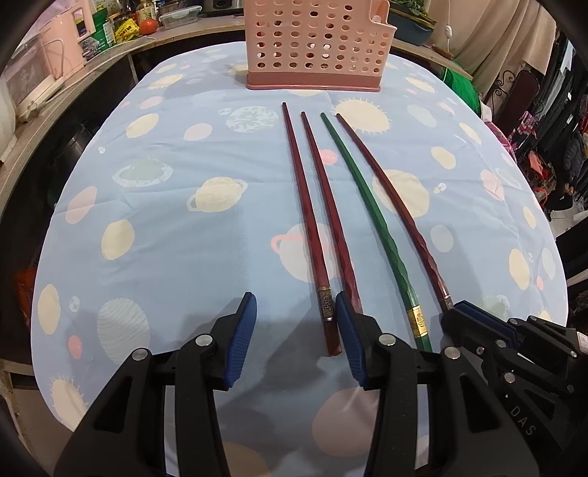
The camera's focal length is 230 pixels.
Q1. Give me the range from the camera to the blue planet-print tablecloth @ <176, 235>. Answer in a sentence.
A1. The camera is separated from the blue planet-print tablecloth @ <176, 235> by 0.140 m.

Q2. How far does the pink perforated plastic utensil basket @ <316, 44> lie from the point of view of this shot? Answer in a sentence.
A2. Along the camera's viewing axis, the pink perforated plastic utensil basket @ <316, 44> is 0.186 m out.

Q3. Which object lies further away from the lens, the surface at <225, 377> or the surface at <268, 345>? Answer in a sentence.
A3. Checking the surface at <225, 377> against the surface at <268, 345>, the farther from the camera turns out to be the surface at <268, 345>.

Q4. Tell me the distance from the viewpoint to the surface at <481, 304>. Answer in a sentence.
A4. Looking through the camera, the surface at <481, 304> is about 0.128 m away.

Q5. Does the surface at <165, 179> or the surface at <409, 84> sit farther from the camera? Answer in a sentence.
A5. Of the surface at <165, 179> and the surface at <409, 84>, the one sitting further away is the surface at <409, 84>.

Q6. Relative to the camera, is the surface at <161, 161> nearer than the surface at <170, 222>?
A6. No

